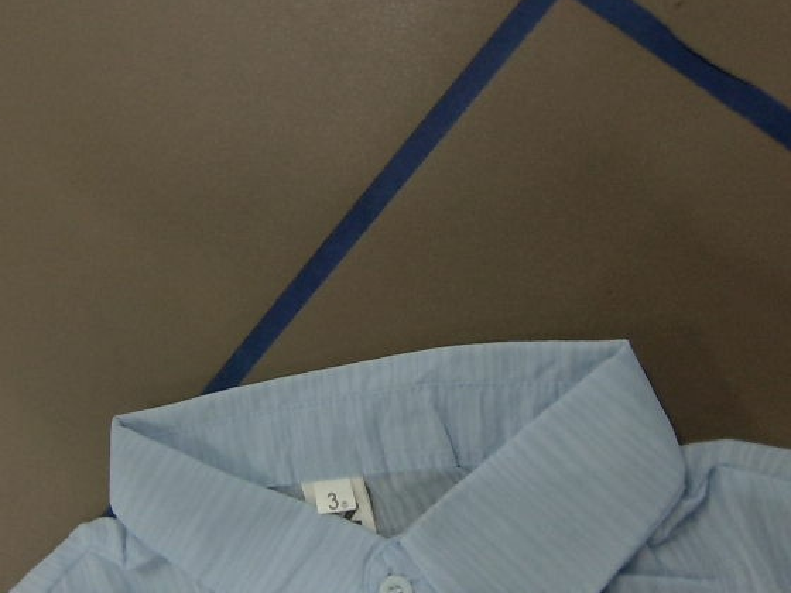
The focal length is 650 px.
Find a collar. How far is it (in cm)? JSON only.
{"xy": [557, 425], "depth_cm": 21.9}
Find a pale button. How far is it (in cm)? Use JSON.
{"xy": [397, 592], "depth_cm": 24.0}
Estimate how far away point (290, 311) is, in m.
0.255
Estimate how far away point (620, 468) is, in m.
0.211
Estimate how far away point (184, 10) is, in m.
0.268
